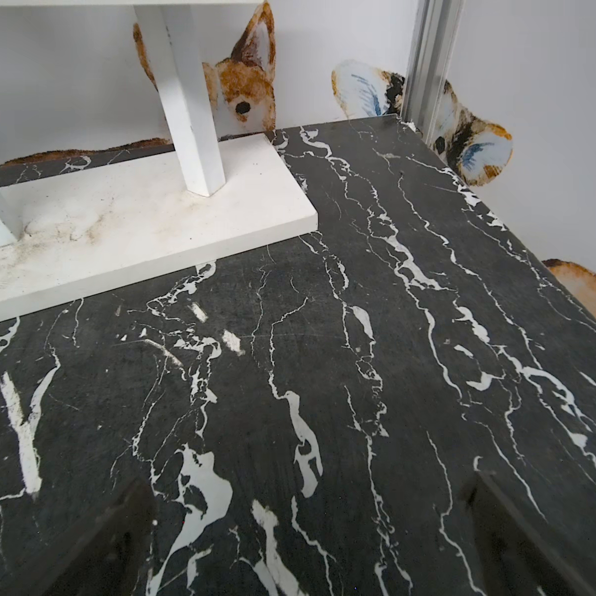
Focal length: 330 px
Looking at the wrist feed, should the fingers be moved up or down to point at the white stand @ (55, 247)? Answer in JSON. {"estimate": "up"}
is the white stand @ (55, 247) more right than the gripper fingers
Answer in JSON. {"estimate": false}
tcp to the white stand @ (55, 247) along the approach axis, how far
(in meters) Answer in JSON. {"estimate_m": 0.180}
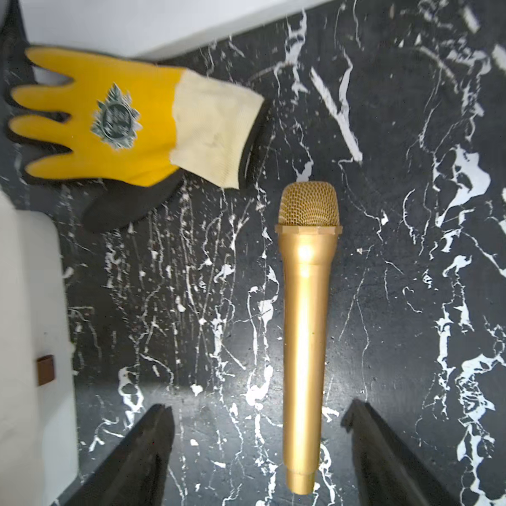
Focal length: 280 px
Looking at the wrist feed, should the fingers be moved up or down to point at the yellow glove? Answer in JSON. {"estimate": "up"}
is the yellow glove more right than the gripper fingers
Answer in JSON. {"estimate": false}
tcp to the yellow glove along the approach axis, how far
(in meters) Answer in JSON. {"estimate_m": 0.193}
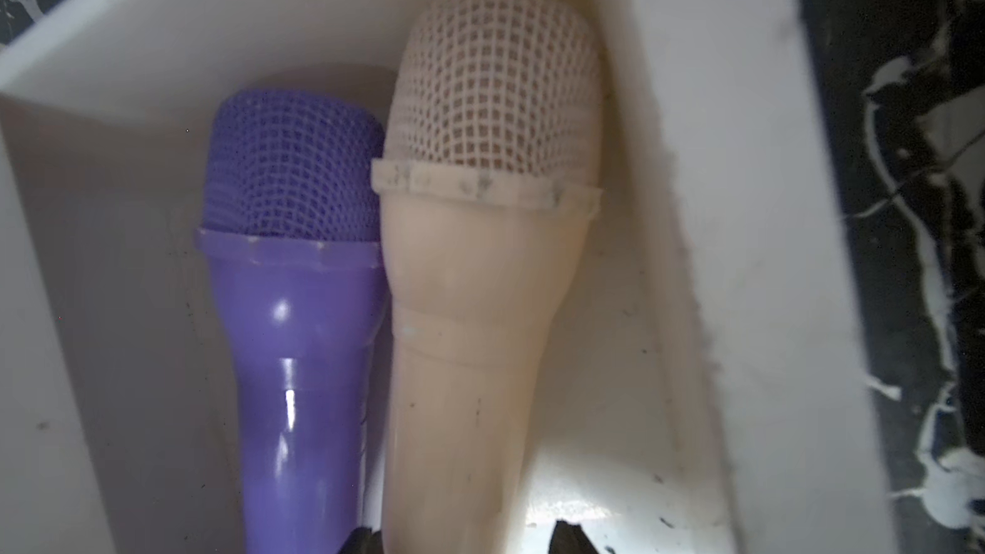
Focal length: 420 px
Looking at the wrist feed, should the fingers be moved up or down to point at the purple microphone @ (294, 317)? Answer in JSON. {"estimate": "up"}
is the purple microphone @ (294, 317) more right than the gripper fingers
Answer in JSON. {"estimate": false}
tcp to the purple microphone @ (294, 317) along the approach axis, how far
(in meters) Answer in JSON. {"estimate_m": 0.023}
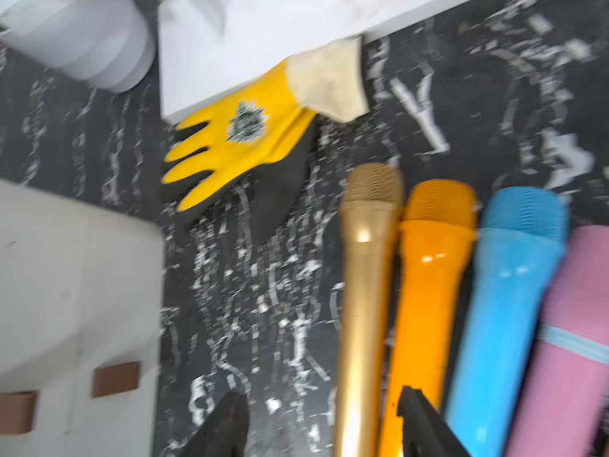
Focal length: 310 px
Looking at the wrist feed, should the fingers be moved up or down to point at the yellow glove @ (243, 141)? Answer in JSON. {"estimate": "up"}
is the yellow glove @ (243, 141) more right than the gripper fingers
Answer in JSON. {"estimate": false}
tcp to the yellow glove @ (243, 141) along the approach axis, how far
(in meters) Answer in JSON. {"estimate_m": 0.227}
